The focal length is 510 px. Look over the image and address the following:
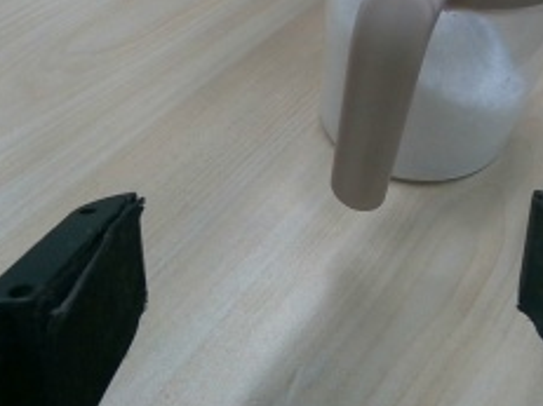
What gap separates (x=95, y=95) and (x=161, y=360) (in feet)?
0.416

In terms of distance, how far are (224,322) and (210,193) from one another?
0.171 ft

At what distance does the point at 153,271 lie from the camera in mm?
175

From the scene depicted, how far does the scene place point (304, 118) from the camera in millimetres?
217

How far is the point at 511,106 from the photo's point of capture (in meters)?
0.174

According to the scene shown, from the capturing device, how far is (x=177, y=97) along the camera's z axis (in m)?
0.226

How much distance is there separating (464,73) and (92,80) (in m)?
0.162

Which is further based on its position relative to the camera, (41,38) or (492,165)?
(41,38)

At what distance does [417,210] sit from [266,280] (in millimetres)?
62

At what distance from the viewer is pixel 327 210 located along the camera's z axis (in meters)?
0.188

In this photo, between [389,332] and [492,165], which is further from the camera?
[492,165]

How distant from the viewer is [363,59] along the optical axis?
0.121 meters

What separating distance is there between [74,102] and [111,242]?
0.161 metres

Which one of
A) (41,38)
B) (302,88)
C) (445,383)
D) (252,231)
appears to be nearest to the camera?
(445,383)

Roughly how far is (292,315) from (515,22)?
11.0 cm

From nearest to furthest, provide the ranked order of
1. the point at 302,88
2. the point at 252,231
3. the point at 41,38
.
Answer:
the point at 252,231
the point at 302,88
the point at 41,38

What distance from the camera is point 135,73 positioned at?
0.236 metres

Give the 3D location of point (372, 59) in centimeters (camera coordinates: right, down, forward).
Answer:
(2.4, -3.4, 12.0)

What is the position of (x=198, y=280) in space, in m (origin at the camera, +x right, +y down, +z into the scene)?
(-0.024, 0.026, 0.172)

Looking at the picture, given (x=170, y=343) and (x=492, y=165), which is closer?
(x=170, y=343)

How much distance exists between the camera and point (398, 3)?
0.372ft

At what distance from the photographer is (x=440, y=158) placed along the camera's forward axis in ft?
0.595

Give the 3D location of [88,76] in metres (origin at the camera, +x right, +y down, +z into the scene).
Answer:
(-0.084, -0.058, 0.235)
